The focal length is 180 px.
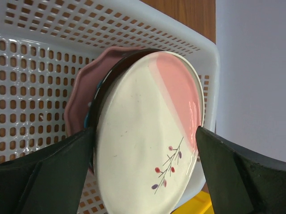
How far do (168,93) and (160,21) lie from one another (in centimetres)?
8.5

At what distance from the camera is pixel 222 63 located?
53.8 cm

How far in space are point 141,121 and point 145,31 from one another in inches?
4.36

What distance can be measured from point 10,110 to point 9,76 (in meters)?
0.038

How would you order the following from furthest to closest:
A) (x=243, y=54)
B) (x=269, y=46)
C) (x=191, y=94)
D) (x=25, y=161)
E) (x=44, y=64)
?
(x=243, y=54) → (x=269, y=46) → (x=191, y=94) → (x=44, y=64) → (x=25, y=161)

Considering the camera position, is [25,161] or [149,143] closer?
[25,161]

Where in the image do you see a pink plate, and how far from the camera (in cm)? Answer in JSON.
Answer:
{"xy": [80, 102], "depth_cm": 20.9}

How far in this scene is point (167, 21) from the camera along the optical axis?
0.674 ft

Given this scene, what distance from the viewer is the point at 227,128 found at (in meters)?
0.579

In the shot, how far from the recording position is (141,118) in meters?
0.193

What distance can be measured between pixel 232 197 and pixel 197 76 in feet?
0.649

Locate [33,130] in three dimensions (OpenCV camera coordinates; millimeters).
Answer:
(-140, 26, 215)

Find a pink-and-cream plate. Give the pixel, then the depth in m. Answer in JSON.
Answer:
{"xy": [147, 147], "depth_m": 0.207}

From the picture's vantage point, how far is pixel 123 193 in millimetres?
186

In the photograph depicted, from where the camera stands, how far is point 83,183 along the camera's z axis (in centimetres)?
12.5

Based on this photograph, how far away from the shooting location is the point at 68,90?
236 millimetres

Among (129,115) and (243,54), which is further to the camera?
(243,54)

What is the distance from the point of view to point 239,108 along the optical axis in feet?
1.759

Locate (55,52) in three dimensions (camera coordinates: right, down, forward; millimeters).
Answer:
(-114, -72, 219)
